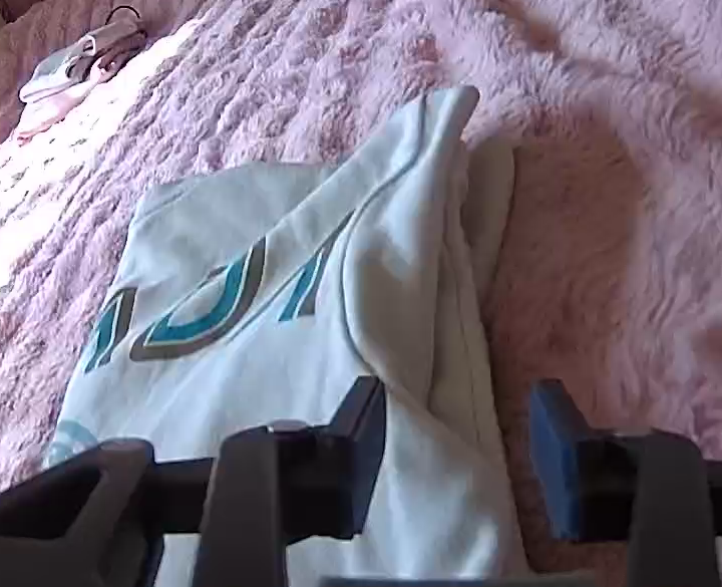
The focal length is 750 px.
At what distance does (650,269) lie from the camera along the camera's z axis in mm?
244

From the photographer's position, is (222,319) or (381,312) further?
(222,319)

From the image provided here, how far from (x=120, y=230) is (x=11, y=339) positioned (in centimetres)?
13.0

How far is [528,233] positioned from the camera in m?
0.299

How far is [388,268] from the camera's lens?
27.8 centimetres

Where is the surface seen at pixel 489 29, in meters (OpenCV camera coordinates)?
(0.078, -0.163, 0.441)

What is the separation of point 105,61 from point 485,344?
133.5cm

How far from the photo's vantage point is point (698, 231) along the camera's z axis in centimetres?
24.0

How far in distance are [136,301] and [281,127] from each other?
21.7cm

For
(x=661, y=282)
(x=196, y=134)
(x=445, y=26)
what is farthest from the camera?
(x=196, y=134)

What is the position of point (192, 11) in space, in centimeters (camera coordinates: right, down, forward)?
(-35.4, -55.9, 142.7)

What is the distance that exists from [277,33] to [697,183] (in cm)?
69.0

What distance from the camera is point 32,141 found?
4.202ft

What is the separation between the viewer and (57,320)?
53.9 centimetres

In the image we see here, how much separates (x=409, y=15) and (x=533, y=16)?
0.162m

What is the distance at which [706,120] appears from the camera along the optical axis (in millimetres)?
279

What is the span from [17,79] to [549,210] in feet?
5.633

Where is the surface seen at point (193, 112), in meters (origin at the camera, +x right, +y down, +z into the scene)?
(-0.181, -0.187, 0.771)

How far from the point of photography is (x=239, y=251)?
0.417 meters

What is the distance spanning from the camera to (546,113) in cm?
35.3

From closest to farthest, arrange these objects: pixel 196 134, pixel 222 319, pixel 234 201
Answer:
pixel 222 319, pixel 234 201, pixel 196 134

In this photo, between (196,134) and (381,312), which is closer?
(381,312)
